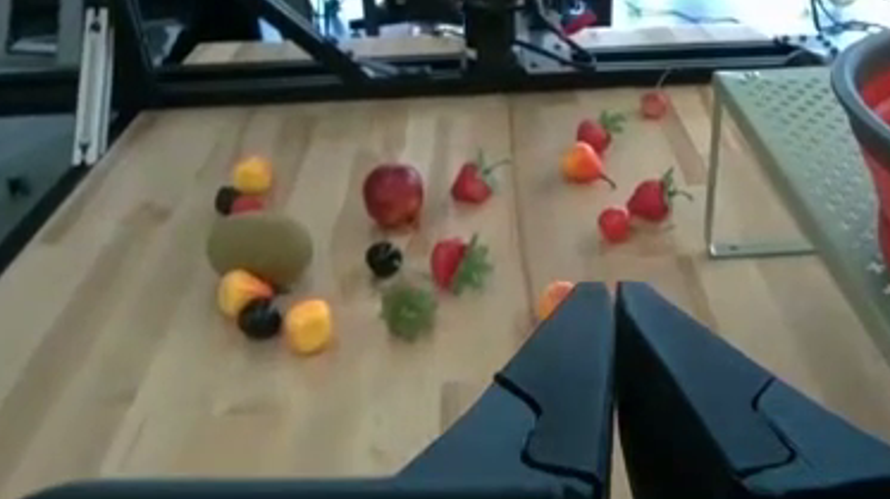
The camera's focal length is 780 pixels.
### how long the kiwi near (258, 242) in real life
(a) 67 millimetres (b) 18 millimetres (c) 34 millimetres (d) 9 millimetres
(a)

### What would you say the width of the kiwi near (258, 242) is?
(a) 26 millimetres (b) 42 millimetres
(b)

